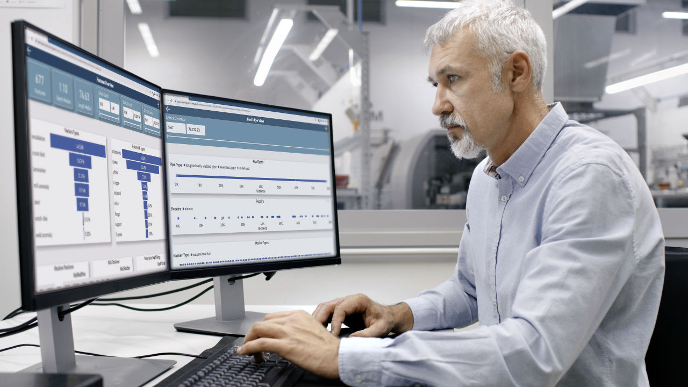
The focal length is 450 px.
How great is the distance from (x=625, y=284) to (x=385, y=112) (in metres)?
1.36

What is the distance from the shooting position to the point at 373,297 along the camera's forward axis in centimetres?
159

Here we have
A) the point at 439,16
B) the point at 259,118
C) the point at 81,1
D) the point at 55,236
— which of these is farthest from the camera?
the point at 439,16

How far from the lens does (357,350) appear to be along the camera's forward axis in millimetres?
624

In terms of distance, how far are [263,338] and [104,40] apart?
142 centimetres

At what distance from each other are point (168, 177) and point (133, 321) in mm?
460

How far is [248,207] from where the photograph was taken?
1.02 meters

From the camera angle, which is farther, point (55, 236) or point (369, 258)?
point (369, 258)

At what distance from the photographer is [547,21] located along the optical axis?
1714 millimetres

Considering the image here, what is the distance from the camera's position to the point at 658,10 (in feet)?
6.73

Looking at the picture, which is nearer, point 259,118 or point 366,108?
point 259,118

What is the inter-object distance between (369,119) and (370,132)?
2.3 inches

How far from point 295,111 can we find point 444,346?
698 mm

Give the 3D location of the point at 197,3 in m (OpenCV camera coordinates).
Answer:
(-0.60, -0.77, 1.82)

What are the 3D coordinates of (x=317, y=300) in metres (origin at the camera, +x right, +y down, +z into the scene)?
(-0.09, 0.38, 1.58)

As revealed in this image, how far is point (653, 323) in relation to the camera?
0.77 metres

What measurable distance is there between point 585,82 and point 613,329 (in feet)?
4.94

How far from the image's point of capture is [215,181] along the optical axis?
0.98 m

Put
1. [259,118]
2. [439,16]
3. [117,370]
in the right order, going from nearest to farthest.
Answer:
[117,370] → [259,118] → [439,16]

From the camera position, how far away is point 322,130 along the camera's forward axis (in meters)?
1.15

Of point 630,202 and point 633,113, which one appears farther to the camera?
point 633,113

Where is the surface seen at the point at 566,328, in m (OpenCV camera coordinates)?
(0.31, 0.19, 0.62)

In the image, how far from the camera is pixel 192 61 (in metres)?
1.75
